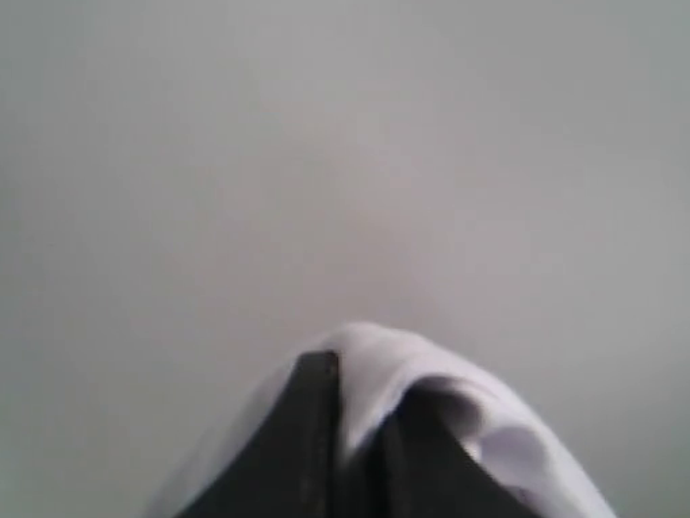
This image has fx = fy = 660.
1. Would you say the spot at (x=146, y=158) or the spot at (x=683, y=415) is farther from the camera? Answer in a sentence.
The more distant is the spot at (x=683, y=415).
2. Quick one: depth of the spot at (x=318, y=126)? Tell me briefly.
Roughly 15.9 inches.
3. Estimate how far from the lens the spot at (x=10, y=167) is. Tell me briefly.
Close to 15.2 inches.
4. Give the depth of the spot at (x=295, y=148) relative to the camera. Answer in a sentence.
The spot at (x=295, y=148) sits about 15.9 inches away.
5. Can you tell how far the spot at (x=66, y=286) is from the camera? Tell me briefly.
Maybe 15.7 inches.
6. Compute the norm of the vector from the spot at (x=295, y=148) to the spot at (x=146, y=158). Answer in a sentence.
I'd say 3.5 inches.
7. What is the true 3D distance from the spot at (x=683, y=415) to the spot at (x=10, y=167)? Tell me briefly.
~18.4 inches
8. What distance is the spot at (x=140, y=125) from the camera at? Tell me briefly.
Roughly 15.3 inches.
